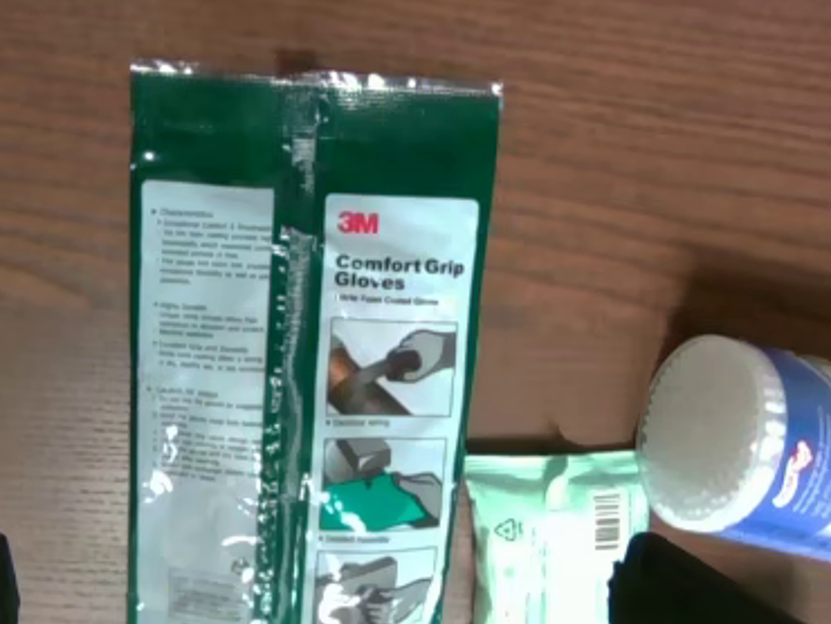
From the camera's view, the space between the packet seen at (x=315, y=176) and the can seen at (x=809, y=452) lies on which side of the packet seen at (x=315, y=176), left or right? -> right
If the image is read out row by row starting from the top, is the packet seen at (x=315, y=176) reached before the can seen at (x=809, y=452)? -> yes
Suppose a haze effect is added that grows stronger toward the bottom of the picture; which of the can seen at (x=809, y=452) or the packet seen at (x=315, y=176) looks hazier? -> the can
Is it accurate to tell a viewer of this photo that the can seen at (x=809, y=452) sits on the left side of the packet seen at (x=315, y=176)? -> no
